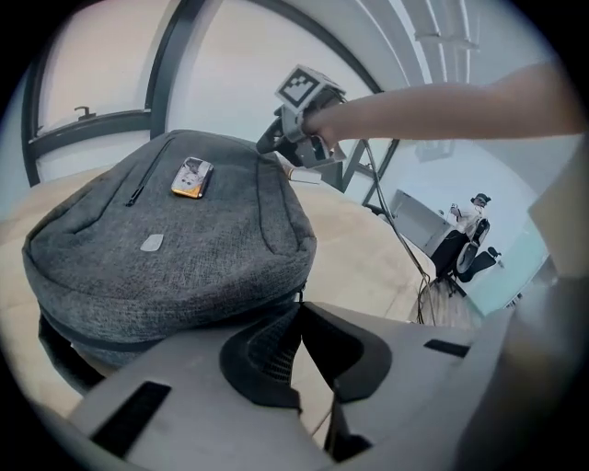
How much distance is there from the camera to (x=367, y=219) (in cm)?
41.1

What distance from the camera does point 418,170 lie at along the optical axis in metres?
1.839

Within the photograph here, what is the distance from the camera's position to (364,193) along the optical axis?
196.5cm

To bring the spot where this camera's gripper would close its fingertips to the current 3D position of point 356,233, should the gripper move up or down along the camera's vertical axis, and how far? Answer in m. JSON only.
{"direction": "up", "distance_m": 0.057}

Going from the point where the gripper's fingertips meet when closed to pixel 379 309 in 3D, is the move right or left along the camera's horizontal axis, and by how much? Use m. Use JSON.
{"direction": "right", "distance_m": 0.097}

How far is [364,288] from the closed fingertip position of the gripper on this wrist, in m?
0.107

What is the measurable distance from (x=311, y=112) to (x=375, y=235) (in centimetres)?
30.1

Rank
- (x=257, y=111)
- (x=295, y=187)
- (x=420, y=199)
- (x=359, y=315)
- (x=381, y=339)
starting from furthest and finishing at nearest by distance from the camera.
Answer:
(x=420, y=199), (x=257, y=111), (x=295, y=187), (x=359, y=315), (x=381, y=339)

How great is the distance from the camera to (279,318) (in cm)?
8.0

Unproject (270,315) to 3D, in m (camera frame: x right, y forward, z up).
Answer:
(-0.017, 0.084, -0.053)

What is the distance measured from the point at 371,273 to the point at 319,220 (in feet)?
0.478

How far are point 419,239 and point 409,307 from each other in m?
2.787

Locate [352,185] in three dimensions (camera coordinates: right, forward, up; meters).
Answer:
(0.692, 1.611, 0.619)

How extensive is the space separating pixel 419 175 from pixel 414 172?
0.095m

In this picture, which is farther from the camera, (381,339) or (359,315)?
(359,315)

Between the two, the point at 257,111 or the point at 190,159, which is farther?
the point at 257,111

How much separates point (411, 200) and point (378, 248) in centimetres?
265.5

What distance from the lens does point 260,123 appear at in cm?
71.9

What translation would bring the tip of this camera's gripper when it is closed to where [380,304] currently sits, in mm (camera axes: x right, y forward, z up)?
(102, 46, -37)

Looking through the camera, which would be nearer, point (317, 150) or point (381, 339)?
point (381, 339)

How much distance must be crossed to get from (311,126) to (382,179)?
226.0 centimetres

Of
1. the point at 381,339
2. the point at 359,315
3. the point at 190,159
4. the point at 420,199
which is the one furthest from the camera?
the point at 420,199

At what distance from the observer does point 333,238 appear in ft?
0.813

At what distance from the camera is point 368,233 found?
0.325m

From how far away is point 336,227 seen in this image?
0.288 metres

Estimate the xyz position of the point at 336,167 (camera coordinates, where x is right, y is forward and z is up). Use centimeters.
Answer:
(31.9, 102.3, 53.5)

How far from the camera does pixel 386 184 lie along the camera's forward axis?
1852mm
